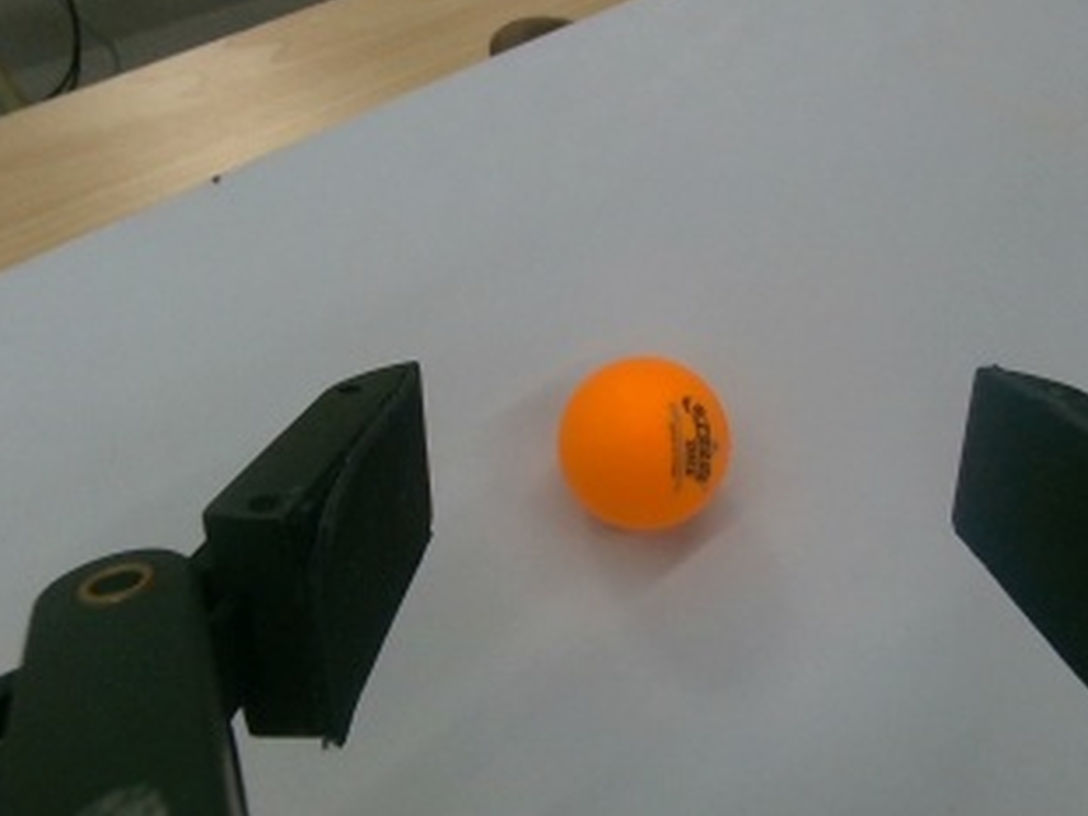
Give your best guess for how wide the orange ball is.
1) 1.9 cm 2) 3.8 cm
2
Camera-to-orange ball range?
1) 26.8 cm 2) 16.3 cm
2
